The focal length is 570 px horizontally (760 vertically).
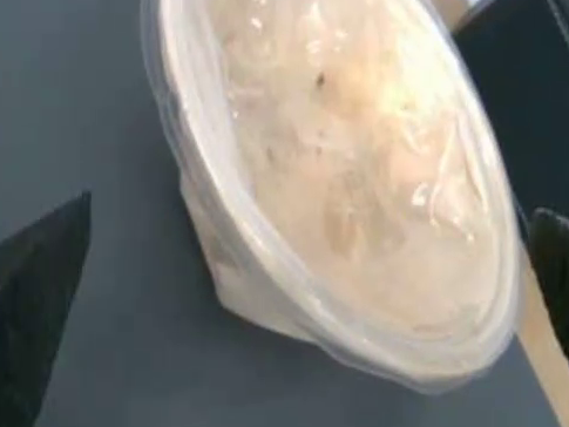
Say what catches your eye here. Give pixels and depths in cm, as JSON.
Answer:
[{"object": "bowl", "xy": [337, 136], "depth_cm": 26.7}]

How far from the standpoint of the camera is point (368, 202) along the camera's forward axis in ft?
0.870

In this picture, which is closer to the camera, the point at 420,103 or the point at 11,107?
the point at 11,107

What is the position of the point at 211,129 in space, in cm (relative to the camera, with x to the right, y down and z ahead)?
(-1.9, -1.7, 15.0)

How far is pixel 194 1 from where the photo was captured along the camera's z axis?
6.47 inches

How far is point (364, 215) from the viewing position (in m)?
0.262

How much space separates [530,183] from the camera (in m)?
0.438

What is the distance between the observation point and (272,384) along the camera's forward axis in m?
0.226

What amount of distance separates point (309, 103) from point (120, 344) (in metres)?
0.120

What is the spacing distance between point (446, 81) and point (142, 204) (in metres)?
0.159

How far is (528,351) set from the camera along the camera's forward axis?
0.404 meters

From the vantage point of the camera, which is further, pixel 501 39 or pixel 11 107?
pixel 501 39

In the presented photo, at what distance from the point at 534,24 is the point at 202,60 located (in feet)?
1.056

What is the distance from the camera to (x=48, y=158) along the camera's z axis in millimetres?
187

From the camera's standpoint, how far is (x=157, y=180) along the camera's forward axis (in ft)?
0.714

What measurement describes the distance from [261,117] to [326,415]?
98 mm

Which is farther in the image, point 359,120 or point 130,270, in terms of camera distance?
point 359,120

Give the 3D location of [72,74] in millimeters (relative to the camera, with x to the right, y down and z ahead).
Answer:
(-78, -38, 205)
